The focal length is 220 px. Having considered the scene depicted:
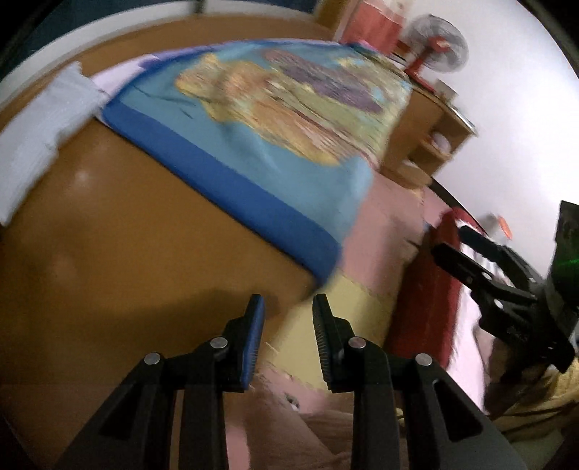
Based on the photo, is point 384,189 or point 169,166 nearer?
point 169,166

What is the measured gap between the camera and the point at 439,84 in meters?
0.998

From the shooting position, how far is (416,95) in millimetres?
949

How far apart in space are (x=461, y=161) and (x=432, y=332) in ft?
5.264

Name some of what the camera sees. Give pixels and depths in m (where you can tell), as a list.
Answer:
- wooden table [108, 235]: 0.130 m
- large blue cloth [231, 170]: 0.173 m
- fan [438, 40]

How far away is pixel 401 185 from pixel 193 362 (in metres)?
1.989

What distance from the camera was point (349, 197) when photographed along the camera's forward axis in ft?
0.648

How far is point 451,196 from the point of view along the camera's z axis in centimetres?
172.1

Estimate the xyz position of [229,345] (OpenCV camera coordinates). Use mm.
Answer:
(-22, 39, 78)

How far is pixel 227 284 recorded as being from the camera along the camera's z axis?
0.144 m

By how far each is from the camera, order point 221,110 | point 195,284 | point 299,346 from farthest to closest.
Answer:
point 299,346
point 221,110
point 195,284

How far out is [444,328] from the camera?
62.6 cm

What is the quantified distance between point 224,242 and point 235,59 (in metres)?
0.361

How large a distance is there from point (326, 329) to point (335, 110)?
307 millimetres

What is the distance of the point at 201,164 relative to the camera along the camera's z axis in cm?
16.8

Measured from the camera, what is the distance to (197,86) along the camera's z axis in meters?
0.212

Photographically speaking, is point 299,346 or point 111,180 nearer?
point 111,180

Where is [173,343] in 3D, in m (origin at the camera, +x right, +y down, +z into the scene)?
(-0.071, 0.061, 0.116)
